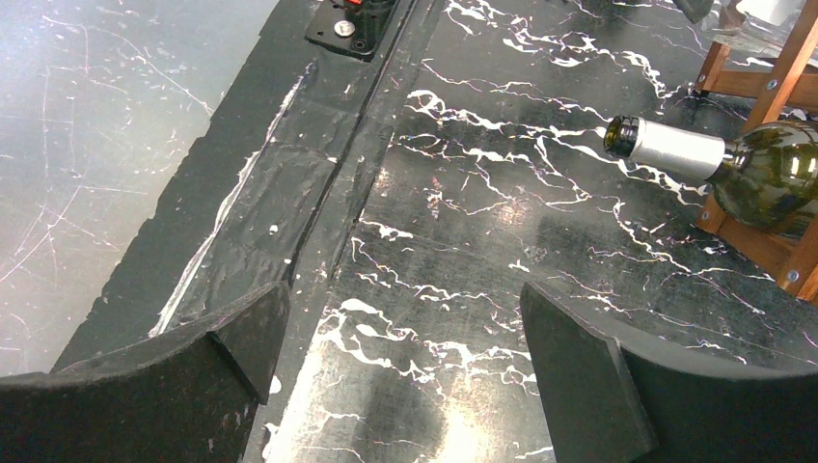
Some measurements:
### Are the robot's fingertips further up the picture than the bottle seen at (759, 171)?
no

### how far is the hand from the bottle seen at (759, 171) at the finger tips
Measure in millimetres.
260

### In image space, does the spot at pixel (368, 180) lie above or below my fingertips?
above

